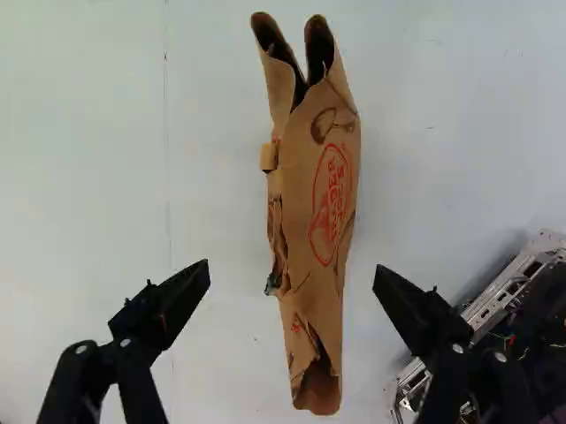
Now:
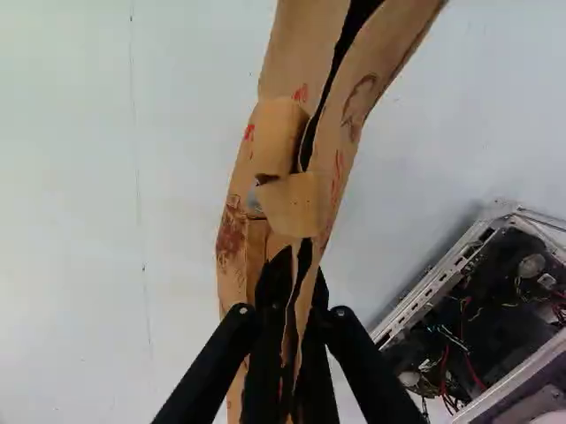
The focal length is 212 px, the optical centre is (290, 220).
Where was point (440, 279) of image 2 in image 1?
[482, 315]
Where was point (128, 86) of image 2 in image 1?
[163, 122]
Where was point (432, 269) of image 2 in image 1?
[474, 303]
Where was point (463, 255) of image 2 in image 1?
[507, 291]
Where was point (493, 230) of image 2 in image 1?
[539, 264]
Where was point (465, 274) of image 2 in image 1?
[510, 311]
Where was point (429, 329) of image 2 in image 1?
hidden
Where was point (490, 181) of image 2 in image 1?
[533, 210]
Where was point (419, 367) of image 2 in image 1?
[461, 408]
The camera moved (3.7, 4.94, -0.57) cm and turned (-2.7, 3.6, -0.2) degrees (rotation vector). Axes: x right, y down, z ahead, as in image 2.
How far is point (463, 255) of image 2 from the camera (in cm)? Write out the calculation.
In image 1: (507, 291)
Lens distortion: too large to triangulate
Estimated depth ~ 47.6 cm
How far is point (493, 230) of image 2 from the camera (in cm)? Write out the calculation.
In image 1: (539, 264)
Lens distortion: too large to triangulate
Estimated depth ~ 44.5 cm
